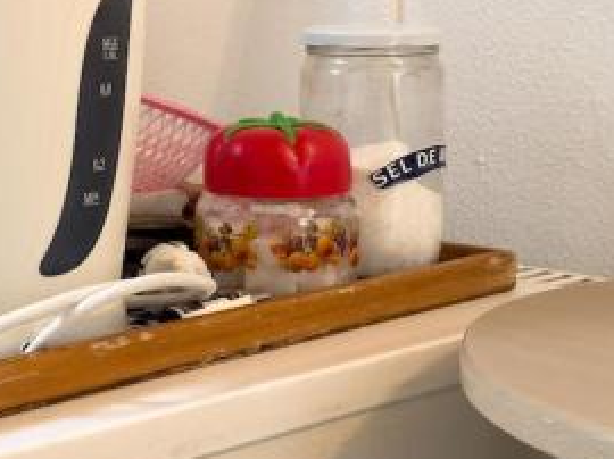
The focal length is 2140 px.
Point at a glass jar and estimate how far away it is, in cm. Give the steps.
Location: (385, 132)
Edge pixels: (362, 28), (412, 264)
Size in pixels = √((412 − 362)² + (264 − 28)²) = 241 px
Real size ≈ 14.6 cm
Depth = focal length × real size / size in pixels = 2140 × 14.6 / 241 = 129.6 cm
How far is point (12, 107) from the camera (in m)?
1.081
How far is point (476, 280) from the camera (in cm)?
125.4
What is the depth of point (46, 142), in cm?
109.3
